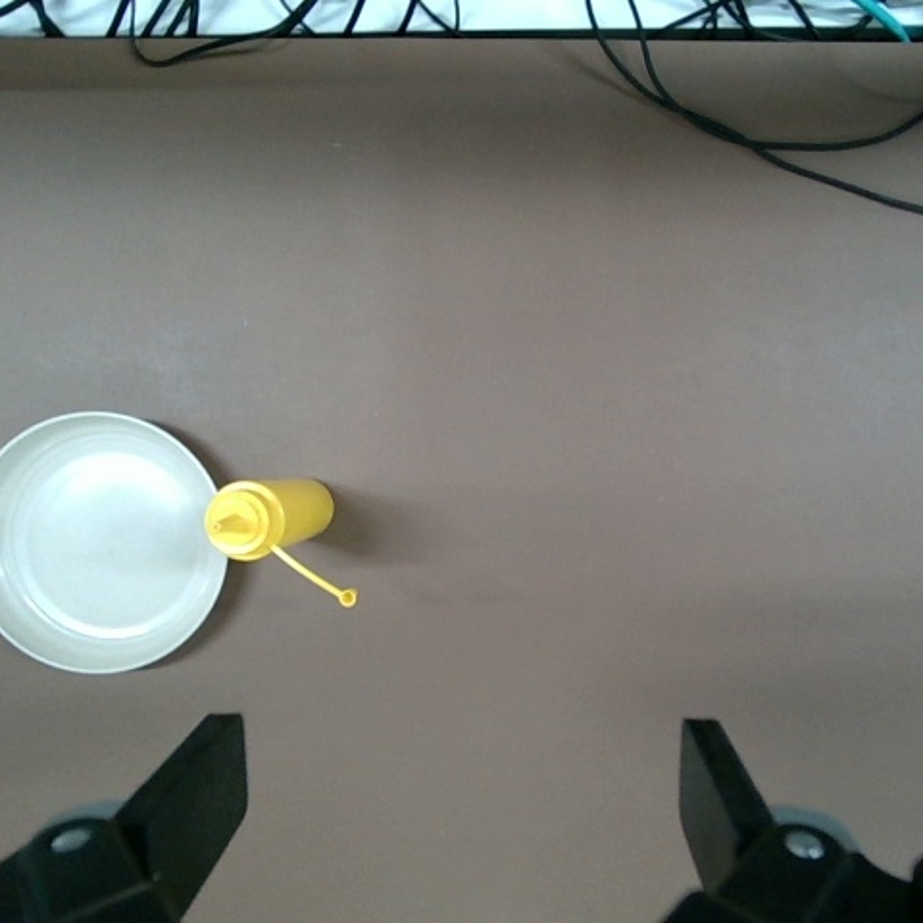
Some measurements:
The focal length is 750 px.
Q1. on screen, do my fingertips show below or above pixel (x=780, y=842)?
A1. above

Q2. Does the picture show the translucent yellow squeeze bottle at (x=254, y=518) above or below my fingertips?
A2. above

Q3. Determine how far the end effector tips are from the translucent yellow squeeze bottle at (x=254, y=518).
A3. approx 309 millimeters

